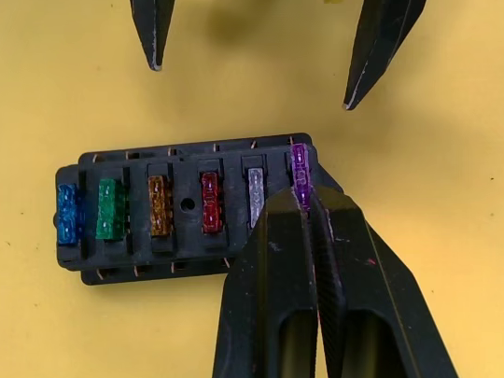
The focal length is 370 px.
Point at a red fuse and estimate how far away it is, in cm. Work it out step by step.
Position in the image: (210, 187)
Edges: (211, 172), (212, 232)
Apparent size = √((212 - 211)² + (232 - 172)²) = 60 px
True size ≈ 2.1 cm
Depth = focal length · true size / apparent size = 370 · 2.1 / 60 = 12.9 cm
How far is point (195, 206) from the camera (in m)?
0.129
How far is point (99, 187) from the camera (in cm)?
13.0
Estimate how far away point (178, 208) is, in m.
0.129
